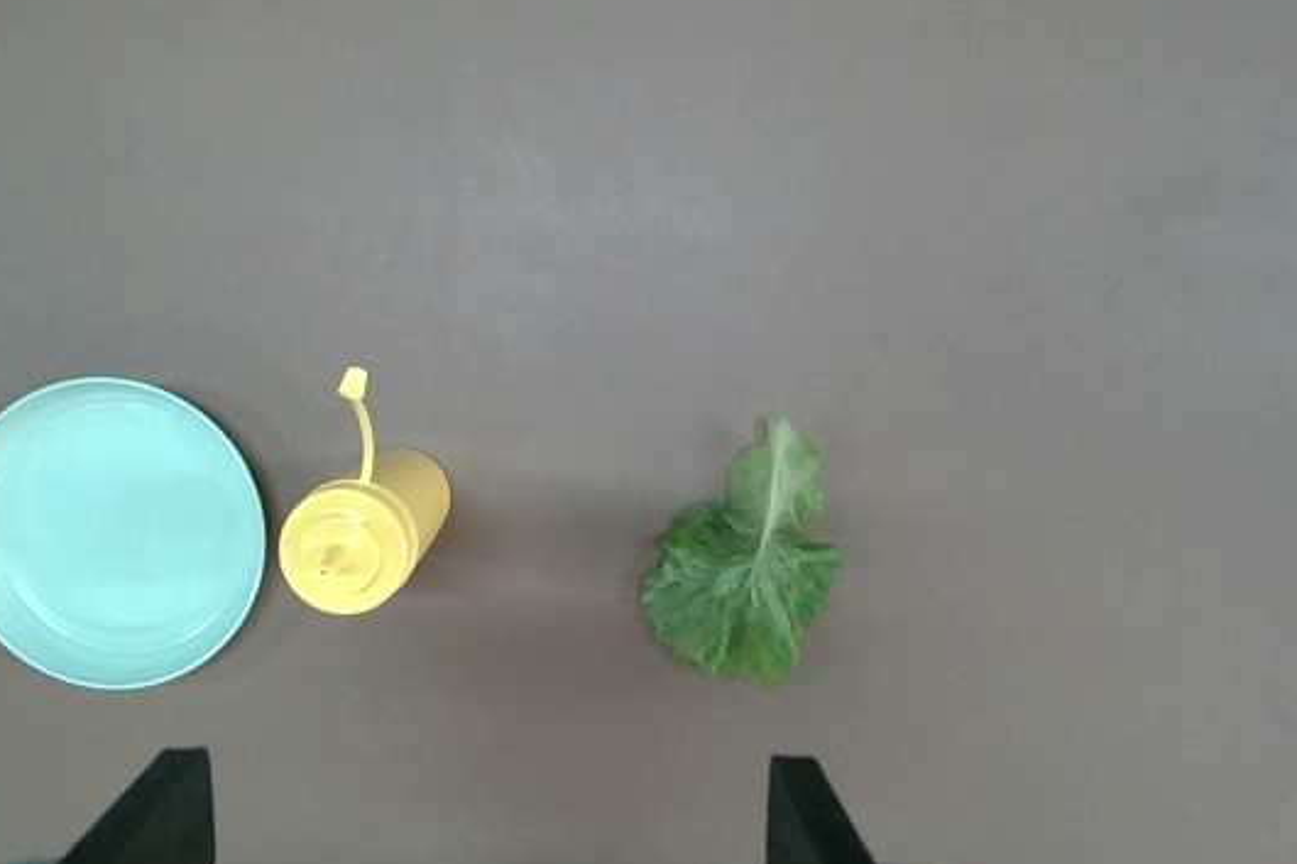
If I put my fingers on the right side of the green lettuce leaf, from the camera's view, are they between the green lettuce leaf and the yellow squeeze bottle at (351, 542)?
No.
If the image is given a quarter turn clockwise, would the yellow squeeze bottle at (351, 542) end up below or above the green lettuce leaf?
Above.
